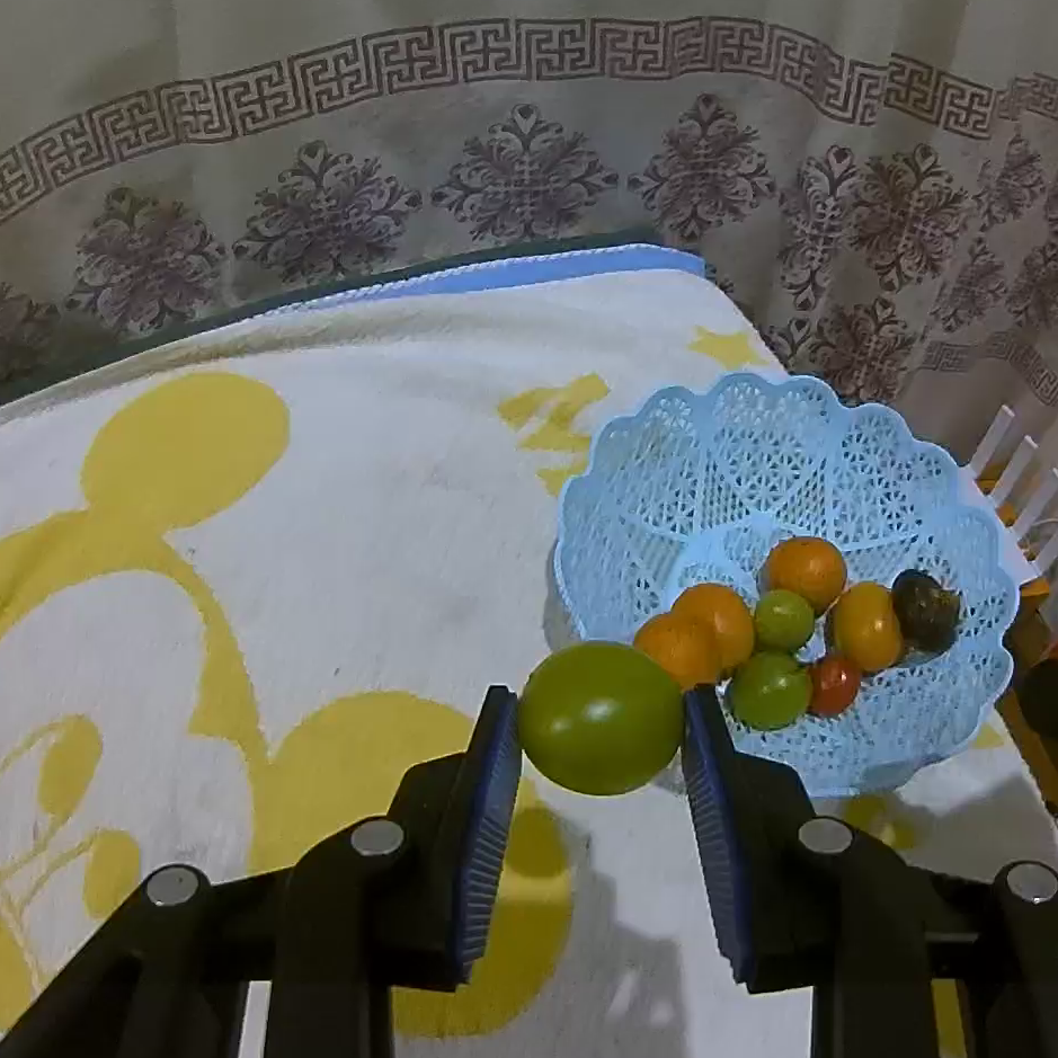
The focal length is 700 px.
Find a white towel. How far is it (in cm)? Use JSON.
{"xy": [158, 575], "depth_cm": 32.1}
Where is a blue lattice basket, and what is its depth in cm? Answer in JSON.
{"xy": [890, 462], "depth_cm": 34.5}
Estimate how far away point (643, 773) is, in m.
0.120
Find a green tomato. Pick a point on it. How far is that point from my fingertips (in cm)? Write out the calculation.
Where the fingertips would meet: pixel (600, 709), depth ~ 13.1 cm
Green tomato: pixel (599, 732), depth ~ 11.5 cm
Forward = object depth - fingertip depth = 11.5 - 13.1 = -1.6 cm
Right of the fingertips ~ 0.0 cm
Down from the fingertips ~ 0.0 cm
Straight-line distance = sqrt(forward**2 + right**2 + down**2) = sqrt((-1.6)**2 + 0.0**2 + 0.0**2) = 1.6 cm
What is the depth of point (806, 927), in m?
0.066
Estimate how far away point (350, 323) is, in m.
0.426
